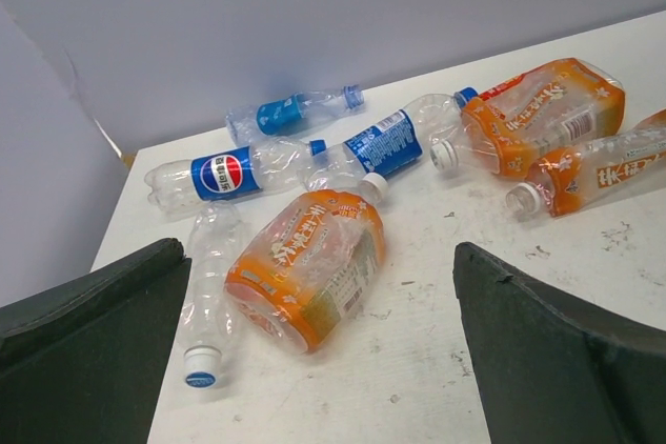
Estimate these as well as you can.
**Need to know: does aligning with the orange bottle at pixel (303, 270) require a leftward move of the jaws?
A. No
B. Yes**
B

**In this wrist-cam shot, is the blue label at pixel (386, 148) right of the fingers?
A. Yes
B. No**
A

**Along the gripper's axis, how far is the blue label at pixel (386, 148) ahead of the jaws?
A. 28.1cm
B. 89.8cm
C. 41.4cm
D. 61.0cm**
A

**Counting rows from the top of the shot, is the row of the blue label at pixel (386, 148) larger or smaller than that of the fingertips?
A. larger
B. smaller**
B

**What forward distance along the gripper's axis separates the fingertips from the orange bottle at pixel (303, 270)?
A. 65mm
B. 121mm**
B

